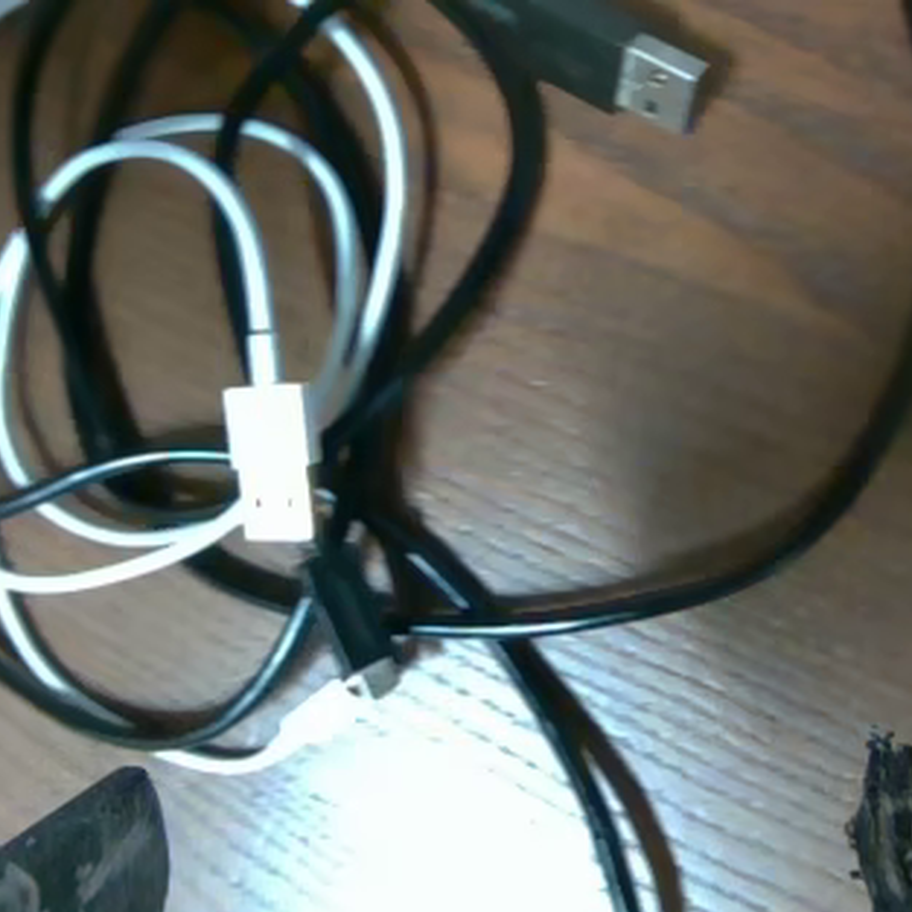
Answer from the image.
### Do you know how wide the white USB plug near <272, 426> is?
Roughly 15 mm

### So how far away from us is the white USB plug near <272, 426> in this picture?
Roughly 155 mm

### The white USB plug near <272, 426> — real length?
Roughly 26 mm

